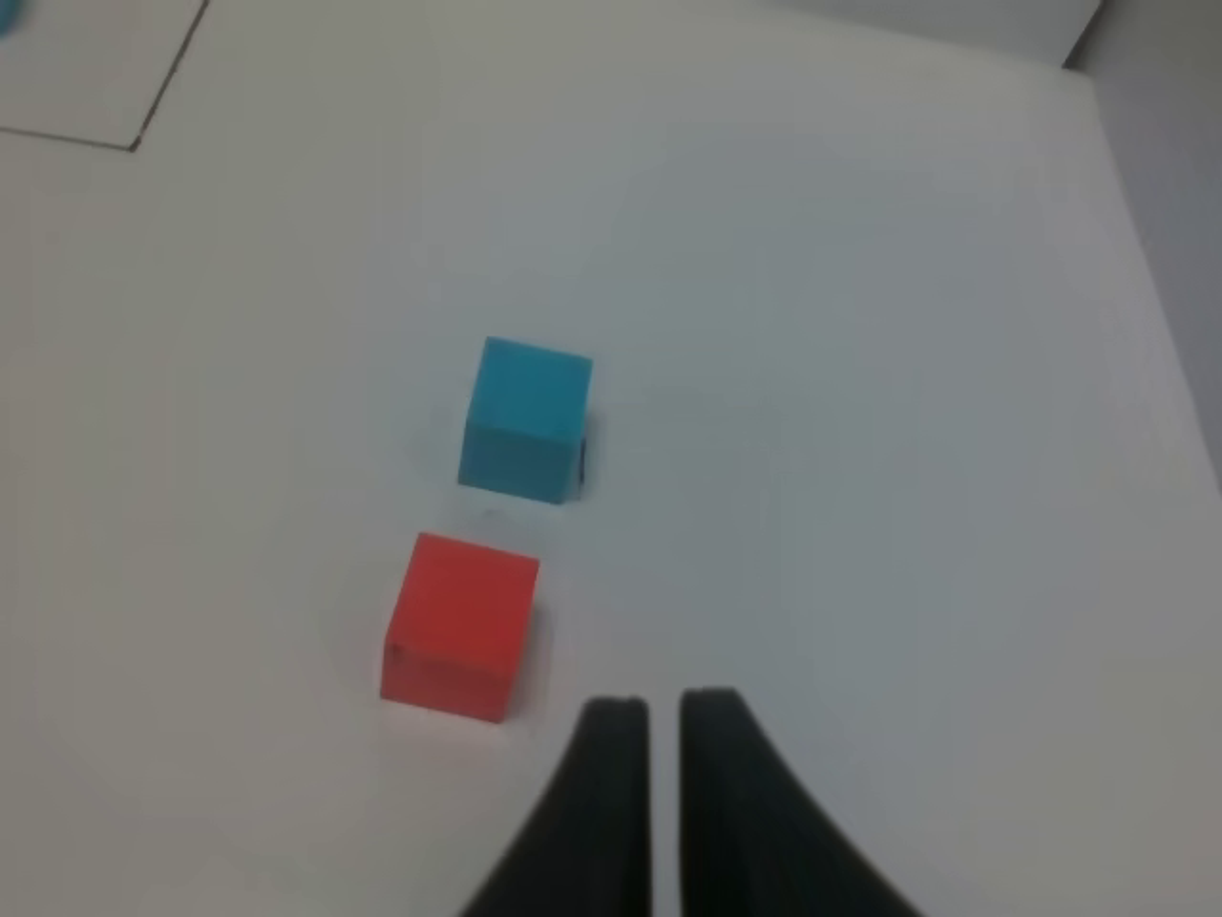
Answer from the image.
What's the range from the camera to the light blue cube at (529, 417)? 16.2 inches or so.
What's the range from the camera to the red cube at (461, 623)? 14.0 inches or so.
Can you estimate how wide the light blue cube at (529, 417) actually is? Approximately 1.6 inches.
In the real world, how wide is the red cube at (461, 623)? It's about 1.6 inches across.
